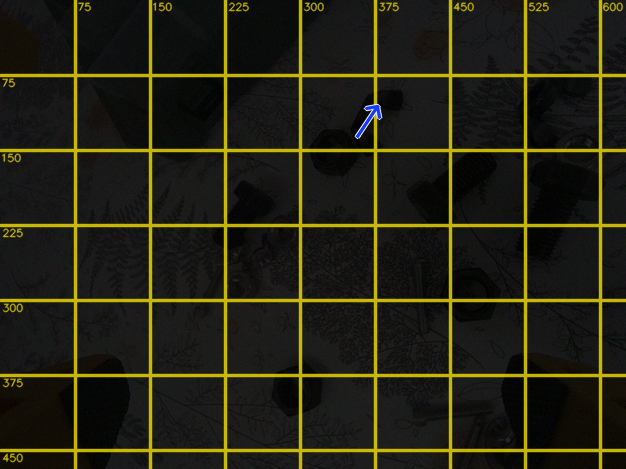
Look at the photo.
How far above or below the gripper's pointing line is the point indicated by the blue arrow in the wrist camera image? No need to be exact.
4 centimetres up

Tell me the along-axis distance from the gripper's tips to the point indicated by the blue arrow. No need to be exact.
around 15 centimetres

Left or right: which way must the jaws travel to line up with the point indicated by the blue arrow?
right

